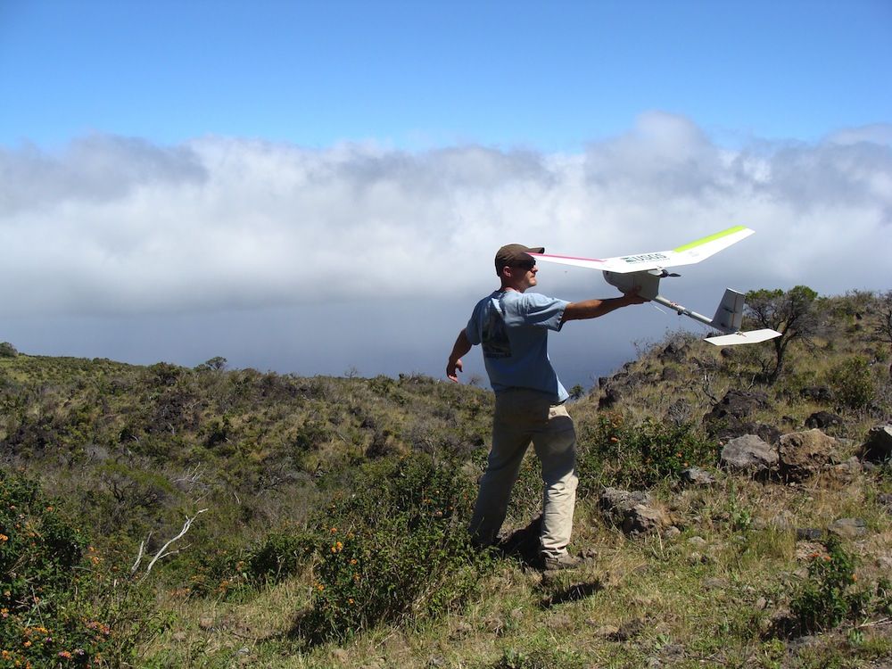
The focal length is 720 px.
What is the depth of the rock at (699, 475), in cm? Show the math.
Edges: (680, 475), (715, 478)
Real span ≈ 28.7 cm
Span in the image = √((715 - 680)² + (478 - 475)²) = 35 px
Depth = focal length · real span / span in the image = 720 · 28.7 / 35 = 590.4 cm
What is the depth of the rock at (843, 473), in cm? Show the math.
Edges: (820, 483), (862, 466)
Real span ≈ 35.7 cm
Span in the image = √((862 - 820)² + (483 - 466)²) = 45 px
Depth = focal length · real span / span in the image = 720 · 35.7 / 45 = 571.2 cm
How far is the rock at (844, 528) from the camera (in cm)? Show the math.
Edges: (827, 528), (866, 528)
Real span ≈ 25.7 cm
Span in the image = 866 - 827 = 39 px
Depth = focal length · real span / span in the image = 720 · 25.7 / 39 = 474.5 cm
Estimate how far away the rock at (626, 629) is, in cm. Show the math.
Edges: (610, 639), (643, 622)
Real span ≈ 19.9 cm
Span in the image = √((643 - 610)² + (639 - 622)²) = 37 px
Depth = focal length · real span / span in the image = 720 · 19.9 / 37 = 387.2 cm
